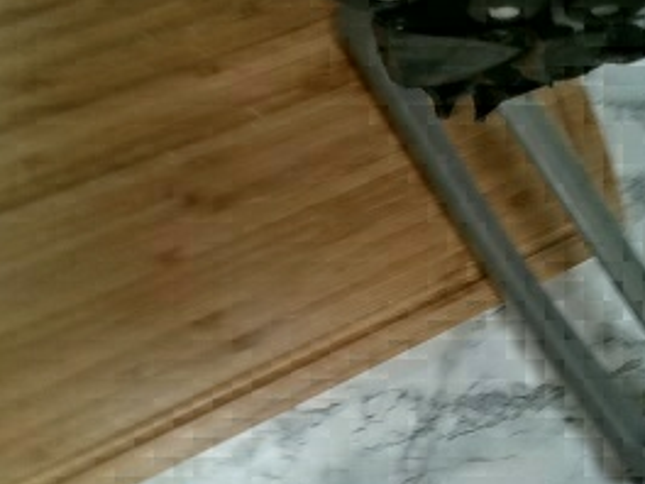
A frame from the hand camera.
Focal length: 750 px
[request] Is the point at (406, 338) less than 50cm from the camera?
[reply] Yes
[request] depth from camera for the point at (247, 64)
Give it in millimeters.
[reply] That's 382mm.
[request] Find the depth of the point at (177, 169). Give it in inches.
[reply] 14.4in from the camera.
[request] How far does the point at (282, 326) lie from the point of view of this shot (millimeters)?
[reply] That's 358mm.
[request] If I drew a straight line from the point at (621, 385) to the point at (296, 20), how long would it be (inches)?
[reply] Close to 10.2in.
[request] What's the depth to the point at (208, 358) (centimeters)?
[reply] I'd estimate 34.9cm.
